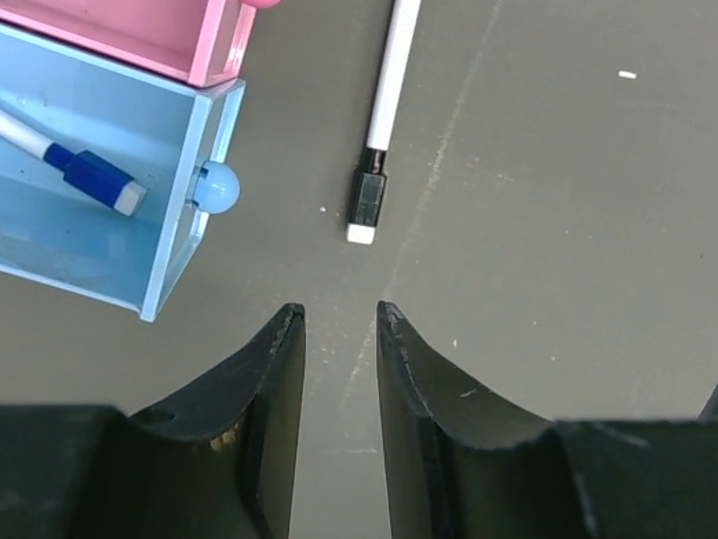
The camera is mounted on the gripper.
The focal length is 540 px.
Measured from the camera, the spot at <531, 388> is 28.1 cm away.
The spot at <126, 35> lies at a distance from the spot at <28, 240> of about 8.8 cm.
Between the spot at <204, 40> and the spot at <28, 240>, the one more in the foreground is the spot at <204, 40>.
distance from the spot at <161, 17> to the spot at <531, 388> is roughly 24.2 cm
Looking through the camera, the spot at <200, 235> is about 23.4 cm away.
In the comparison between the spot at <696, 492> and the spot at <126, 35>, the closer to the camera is the spot at <696, 492>.
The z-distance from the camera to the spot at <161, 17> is 20.3 cm.
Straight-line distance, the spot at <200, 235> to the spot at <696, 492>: 22.2 cm.
